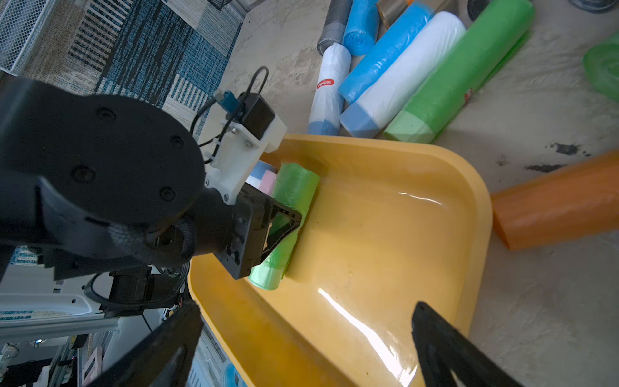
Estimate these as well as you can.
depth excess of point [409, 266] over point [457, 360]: 15 centimetres
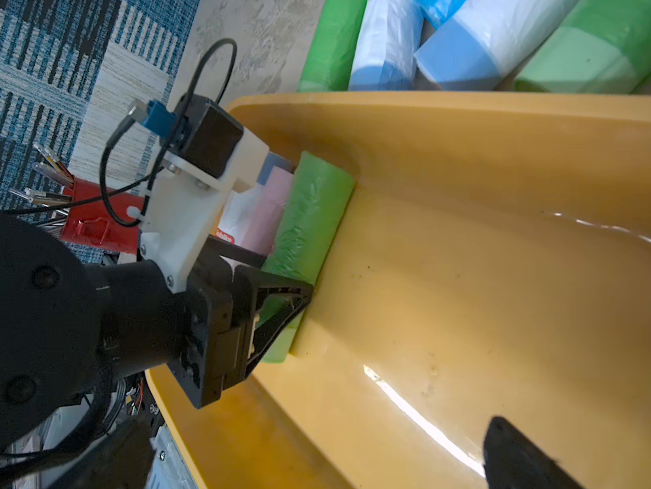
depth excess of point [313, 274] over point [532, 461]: 19 centimetres
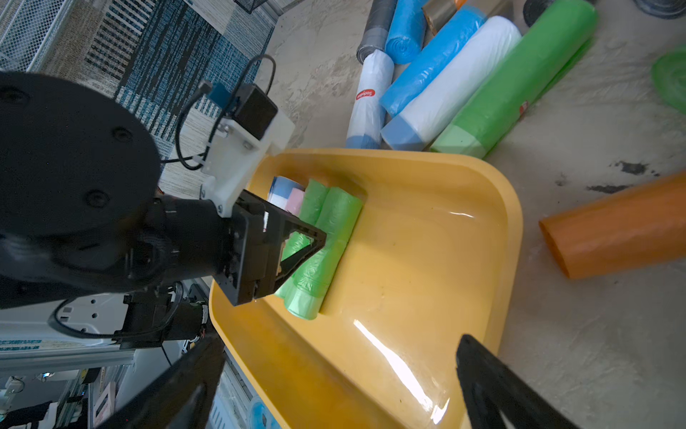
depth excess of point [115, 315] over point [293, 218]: 15 centimetres
